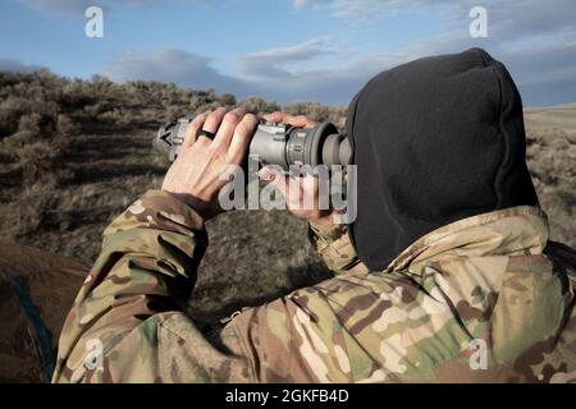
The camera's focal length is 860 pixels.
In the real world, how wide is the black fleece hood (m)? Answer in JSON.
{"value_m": 0.30}

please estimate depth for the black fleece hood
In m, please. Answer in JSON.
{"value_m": 1.22}

